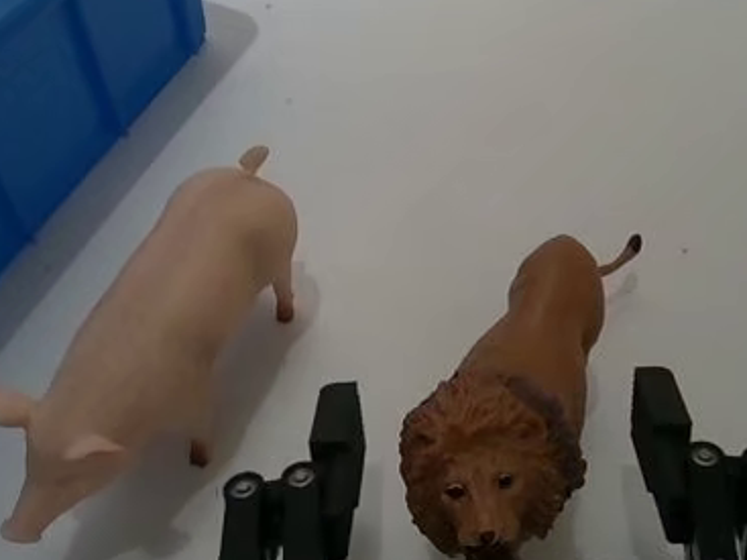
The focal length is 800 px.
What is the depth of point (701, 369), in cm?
22.2
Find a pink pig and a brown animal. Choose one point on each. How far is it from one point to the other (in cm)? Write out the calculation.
Pink pig: pixel (133, 379), depth ≈ 15.9 cm
Brown animal: pixel (493, 463), depth ≈ 14.3 cm
Offset in the image plane ≈ 7.2 cm
Depth offset = 15.9 - 14.3 = 1.6 cm
Total distance = √(offset in the image plane² + depth offset²) = √(7.2² + 1.6²) = 7.4 cm
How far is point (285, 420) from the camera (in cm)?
20.2
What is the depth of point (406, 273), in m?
0.236
